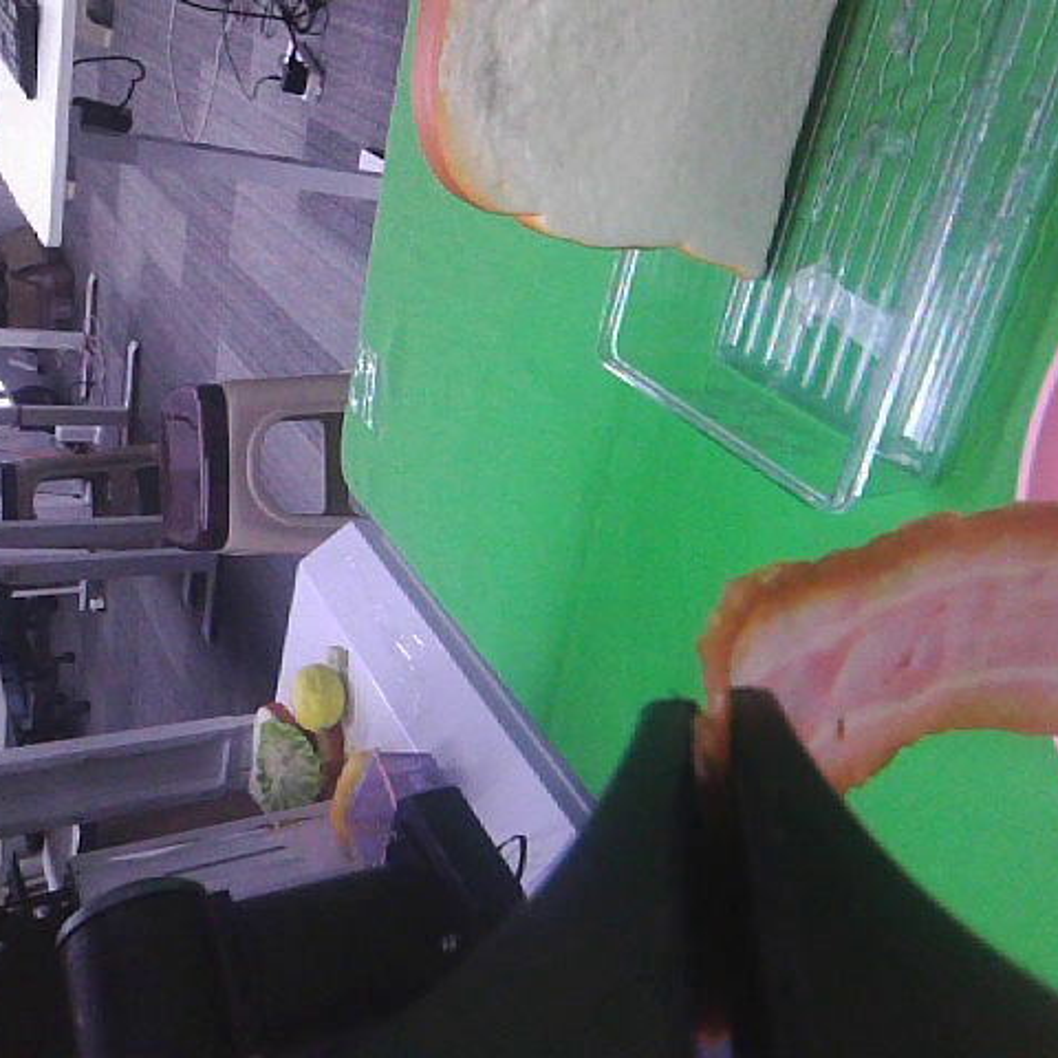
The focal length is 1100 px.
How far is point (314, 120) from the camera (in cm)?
263.7
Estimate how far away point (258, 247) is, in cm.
305.9
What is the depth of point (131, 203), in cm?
414.0
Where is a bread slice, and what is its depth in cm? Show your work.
Pixel: (613, 122)
Endpoints: (415, 62), (795, 139)
Size in pixels = √((795 - 415)² + (139 - 62)²) = 388 px
Physical size ≈ 13.0 cm
Depth = focal length · physical size / size in pixels = 1100 · 13.0 / 388 = 36.9 cm
